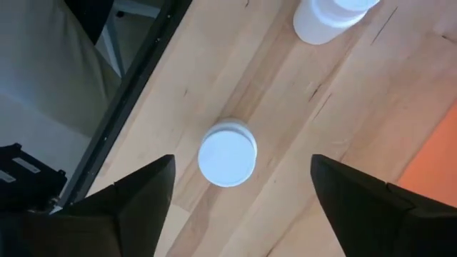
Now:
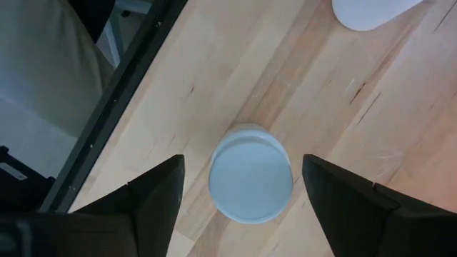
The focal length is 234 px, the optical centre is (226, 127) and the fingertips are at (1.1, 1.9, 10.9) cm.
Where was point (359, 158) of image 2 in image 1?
[318, 143]
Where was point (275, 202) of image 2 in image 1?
[244, 173]
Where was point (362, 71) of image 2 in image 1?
[317, 75]
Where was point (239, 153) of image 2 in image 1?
[220, 139]
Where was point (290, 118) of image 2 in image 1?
[263, 113]
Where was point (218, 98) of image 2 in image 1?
[206, 98]
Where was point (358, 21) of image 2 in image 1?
[313, 37]
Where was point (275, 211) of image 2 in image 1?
[245, 178]
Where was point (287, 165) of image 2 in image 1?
[253, 150]
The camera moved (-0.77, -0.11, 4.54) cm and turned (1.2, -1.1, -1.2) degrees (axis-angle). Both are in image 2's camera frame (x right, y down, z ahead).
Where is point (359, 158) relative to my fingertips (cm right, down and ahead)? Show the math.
Same point in image 1: (318, 143)
Lens distortion: small
With the camera's turn undone = (318, 143) rotated by (-1.2, 1.1, 1.2) degrees = (323, 150)
Shift in x = 323 − 359 = -36 px
Pixels from centre = 323 − 226 = 97 px
Depth = (focal length × move right − pixels from centre × move ahead) ÷ shift = (234 × (-0.77) − 97 × 4.54) ÷ (-36) = (-180.18 − 440.38) ÷ (-36) = -620.56 ÷ (-36) = 17.2 cm
Right of the camera = (x − centre x) × depth ÷ focal length = (359 − 226) × 17.2 ÷ 234 = 9.8 cm
Down from the camera = (y − centre y) × depth ÷ focal length = (158 − 127) × 17.2 ÷ 234 = 2.3 cm
Offset = (right, down, depth) − fingertips = (9.8, 2.3, 17.2) − (1.1, 1.9, 10.9) = (8.7, 0.4, 6.3) cm
Between the fingers? no
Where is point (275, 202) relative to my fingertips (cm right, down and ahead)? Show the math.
Same point in image 1: (244, 173)
Lens distortion: small, but the parallax is too slight for a reliable depth
Depth ≈ 9.6 cm
Right of the camera = (x − centre x) × depth ÷ focal length = (275 − 226) × 9.6 ÷ 234 = 2.0 cm
Down from the camera = (y − centre y) × depth ÷ focal length = (202 − 127) × 9.6 ÷ 234 = 3.1 cm
Offset = (right, down, depth) − fingertips = (2.0, 3.1, 9.6) − (1.1, 1.9, 10.9) = (0.9, 1.2, -1.3) cm
Between the fingers? yes
